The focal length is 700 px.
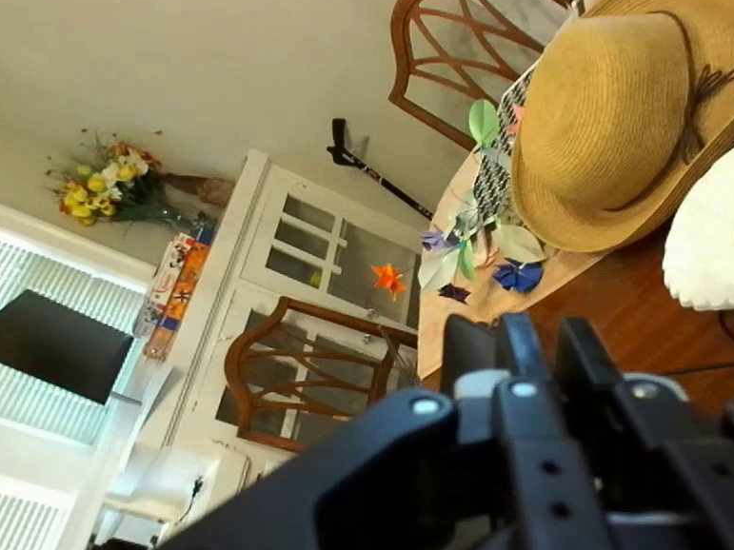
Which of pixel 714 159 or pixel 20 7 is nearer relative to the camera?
pixel 714 159

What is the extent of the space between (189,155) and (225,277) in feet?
1.968

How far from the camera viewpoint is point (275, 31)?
6.777 ft

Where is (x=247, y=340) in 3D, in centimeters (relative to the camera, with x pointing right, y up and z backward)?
(-32.2, -17.8, -193.0)

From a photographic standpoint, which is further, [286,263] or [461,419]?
[286,263]

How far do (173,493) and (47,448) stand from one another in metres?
0.394

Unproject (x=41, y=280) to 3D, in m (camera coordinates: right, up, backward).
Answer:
(-1.049, -0.018, -2.344)

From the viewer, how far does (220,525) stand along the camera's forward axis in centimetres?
9.3

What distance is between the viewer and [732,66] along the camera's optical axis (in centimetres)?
60.5

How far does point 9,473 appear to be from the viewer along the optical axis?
1967 mm

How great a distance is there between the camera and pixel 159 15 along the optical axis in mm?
2079

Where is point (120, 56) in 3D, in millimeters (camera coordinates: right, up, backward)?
(-751, 670, -2214)

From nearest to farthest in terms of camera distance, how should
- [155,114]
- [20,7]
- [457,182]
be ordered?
[457,182]
[20,7]
[155,114]

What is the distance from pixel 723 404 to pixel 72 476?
1941 millimetres

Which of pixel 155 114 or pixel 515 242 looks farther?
pixel 155 114

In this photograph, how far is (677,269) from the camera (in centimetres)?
53.7

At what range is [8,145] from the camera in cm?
250.4

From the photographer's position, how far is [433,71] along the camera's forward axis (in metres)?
1.701

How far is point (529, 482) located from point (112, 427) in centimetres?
221.2

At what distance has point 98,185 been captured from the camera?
2.431m

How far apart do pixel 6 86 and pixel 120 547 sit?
5.111 feet

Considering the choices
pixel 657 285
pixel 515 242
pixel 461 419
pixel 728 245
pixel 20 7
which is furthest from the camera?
pixel 20 7

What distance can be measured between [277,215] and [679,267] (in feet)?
6.237
